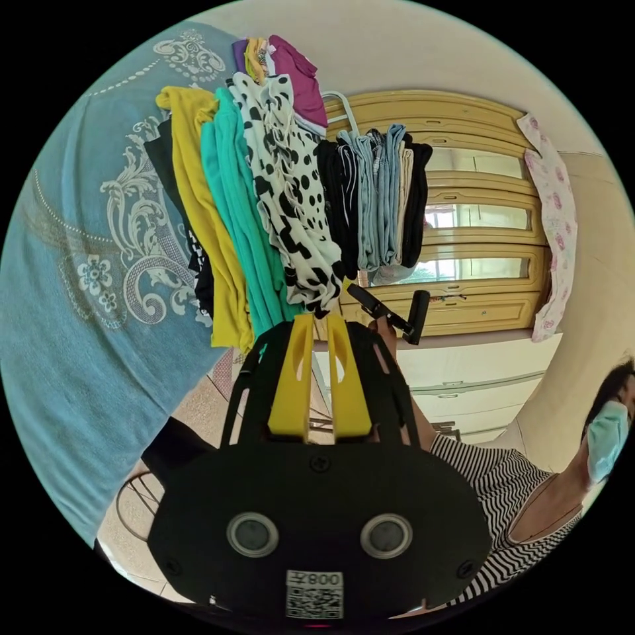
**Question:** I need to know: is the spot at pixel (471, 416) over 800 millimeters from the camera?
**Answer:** yes

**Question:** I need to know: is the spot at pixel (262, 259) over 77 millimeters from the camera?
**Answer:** yes

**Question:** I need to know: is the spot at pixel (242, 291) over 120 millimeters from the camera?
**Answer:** yes

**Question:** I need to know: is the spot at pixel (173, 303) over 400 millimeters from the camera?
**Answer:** no

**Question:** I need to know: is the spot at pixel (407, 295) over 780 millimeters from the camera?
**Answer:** yes

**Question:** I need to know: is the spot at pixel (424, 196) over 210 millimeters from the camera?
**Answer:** yes

